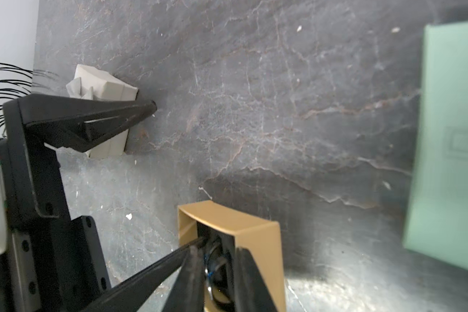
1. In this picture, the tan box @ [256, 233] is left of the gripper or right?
Right.
